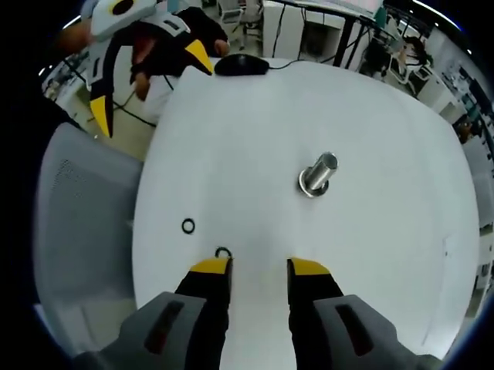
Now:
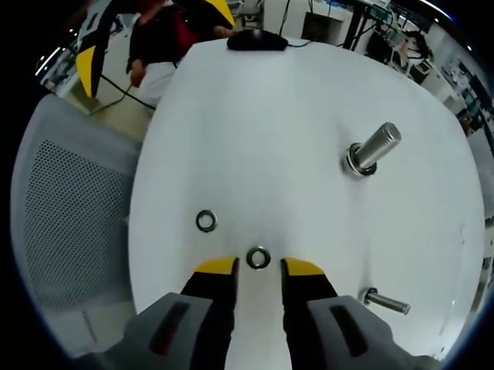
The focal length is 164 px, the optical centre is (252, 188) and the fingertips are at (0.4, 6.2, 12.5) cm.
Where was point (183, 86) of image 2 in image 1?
[177, 111]
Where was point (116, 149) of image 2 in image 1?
[122, 168]
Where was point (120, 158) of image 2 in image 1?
[124, 175]
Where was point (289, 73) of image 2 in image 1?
[268, 97]
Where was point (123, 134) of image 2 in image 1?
[127, 155]
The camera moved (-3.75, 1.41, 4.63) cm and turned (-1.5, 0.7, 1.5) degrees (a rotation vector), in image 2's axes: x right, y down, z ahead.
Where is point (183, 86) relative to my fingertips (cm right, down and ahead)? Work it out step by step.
Match in image 1: (177, 111)
Lens distortion: too large to triangulate
Depth ≈ 18.9 cm
Right of the camera ≈ -10.1 cm
Down from the camera ≈ -14.9 cm
Offset = (right, down, depth) − fingertips = (-10.1, -14.9, 18.9) − (0.4, 6.2, 12.5) = (-10.5, -21.1, 6.4) cm
Would closing now pinch that exact spot? no
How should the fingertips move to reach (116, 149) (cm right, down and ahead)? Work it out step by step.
Match in image 1: (122, 168)
Lens distortion: too large to triangulate
Depth ≈ 14.0 cm
Right of the camera ≈ -16.1 cm
Down from the camera ≈ -4.6 cm
Offset = (right, down, depth) − fingertips = (-16.1, -4.6, 14.0) − (0.4, 6.2, 12.5) = (-16.5, -10.8, 1.5) cm
Would closing now pinch that exact spot? no
